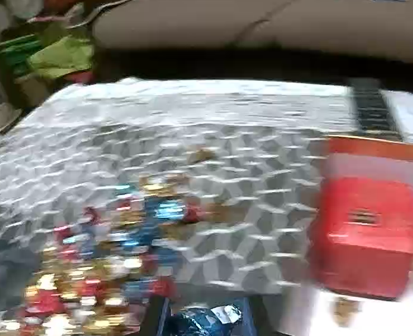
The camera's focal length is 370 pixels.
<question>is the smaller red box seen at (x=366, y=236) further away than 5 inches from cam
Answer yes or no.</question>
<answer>yes</answer>
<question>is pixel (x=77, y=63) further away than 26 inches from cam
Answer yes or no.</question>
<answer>yes</answer>
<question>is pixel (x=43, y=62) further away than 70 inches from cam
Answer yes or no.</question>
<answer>no</answer>
